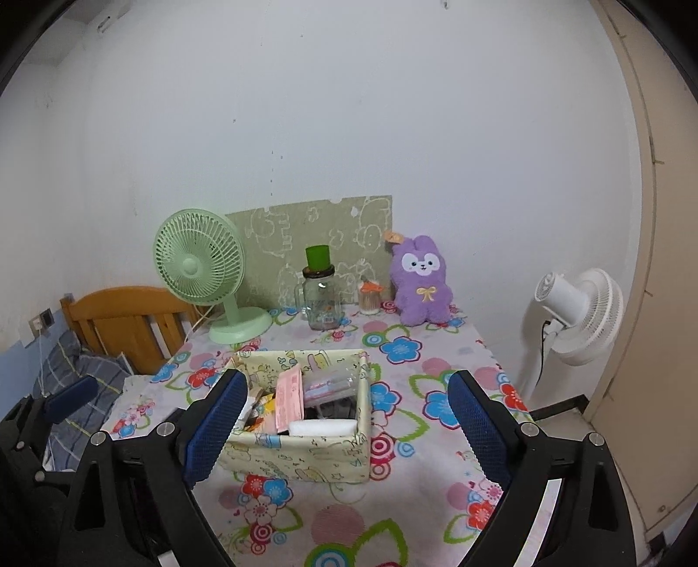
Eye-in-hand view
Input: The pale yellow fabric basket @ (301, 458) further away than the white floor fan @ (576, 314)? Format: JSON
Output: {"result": false}
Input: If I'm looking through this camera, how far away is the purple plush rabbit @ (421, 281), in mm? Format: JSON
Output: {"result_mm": 577}
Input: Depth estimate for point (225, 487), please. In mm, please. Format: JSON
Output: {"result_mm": 252}
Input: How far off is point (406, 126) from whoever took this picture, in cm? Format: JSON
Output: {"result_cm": 54.7}
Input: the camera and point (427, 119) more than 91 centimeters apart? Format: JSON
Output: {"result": false}
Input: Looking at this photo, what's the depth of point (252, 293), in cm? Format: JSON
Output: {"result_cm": 73.5}
